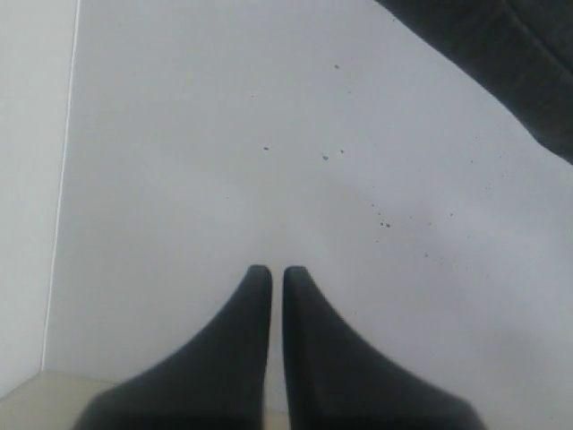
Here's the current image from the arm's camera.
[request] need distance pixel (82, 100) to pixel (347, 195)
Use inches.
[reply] 15.3 inches
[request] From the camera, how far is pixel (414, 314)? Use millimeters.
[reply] 648 millimeters
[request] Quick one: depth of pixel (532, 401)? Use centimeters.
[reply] 65.7 centimeters
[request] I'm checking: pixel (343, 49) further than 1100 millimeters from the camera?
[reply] no
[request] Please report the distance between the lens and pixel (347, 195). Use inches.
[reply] 24.4 inches
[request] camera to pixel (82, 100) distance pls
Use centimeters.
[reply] 61.0 centimeters
